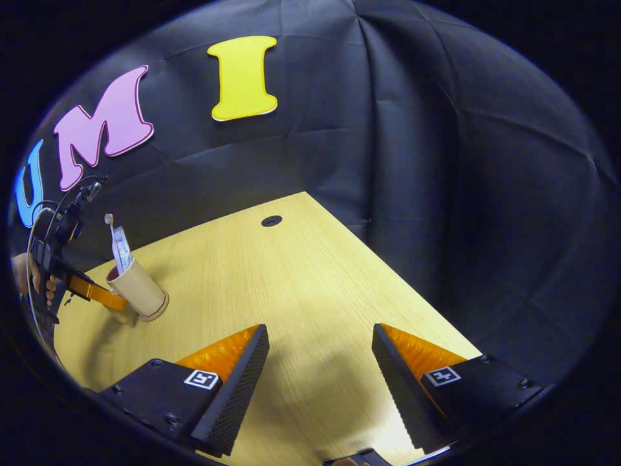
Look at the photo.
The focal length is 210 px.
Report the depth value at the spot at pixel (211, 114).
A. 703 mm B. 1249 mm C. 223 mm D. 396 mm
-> D
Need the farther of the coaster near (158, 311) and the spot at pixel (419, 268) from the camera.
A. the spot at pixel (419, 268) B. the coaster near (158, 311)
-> A
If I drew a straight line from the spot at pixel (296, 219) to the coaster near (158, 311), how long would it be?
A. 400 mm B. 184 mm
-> A
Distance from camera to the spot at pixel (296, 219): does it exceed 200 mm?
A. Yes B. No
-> A
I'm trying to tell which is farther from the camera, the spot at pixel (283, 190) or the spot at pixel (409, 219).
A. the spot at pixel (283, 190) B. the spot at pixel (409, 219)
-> A
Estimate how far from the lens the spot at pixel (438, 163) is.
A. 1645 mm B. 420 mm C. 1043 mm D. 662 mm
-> B
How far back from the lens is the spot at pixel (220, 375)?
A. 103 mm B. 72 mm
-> B
